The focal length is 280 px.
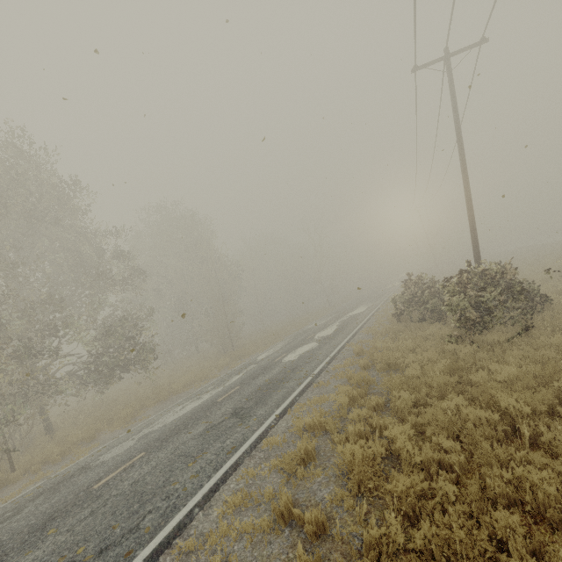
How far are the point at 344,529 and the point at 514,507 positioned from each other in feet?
7.71

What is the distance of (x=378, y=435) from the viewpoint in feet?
20.9

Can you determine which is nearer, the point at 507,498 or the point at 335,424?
the point at 507,498

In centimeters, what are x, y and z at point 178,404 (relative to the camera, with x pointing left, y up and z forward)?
(495, -597, 1360)

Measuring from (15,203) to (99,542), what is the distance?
1400 cm

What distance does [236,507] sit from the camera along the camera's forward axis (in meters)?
5.38

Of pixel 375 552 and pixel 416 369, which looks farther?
pixel 416 369

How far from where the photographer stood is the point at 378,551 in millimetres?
3633

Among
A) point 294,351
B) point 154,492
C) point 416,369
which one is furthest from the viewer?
point 294,351

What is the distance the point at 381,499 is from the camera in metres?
4.66

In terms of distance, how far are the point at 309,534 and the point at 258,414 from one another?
5.20 meters

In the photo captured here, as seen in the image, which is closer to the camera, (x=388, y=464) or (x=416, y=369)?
(x=388, y=464)

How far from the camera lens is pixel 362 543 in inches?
157

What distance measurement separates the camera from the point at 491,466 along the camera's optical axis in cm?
463

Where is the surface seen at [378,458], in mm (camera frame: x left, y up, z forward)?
(-1748, -3174, 5016)

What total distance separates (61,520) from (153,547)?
3198 mm

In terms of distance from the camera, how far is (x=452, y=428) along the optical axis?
5613mm

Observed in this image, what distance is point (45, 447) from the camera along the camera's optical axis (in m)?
13.1

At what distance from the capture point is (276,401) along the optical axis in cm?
992

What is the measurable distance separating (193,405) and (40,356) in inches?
269

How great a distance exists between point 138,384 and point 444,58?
891 inches

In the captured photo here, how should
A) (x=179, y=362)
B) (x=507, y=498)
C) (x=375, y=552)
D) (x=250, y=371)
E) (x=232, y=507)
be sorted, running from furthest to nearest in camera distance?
(x=179, y=362), (x=250, y=371), (x=232, y=507), (x=507, y=498), (x=375, y=552)
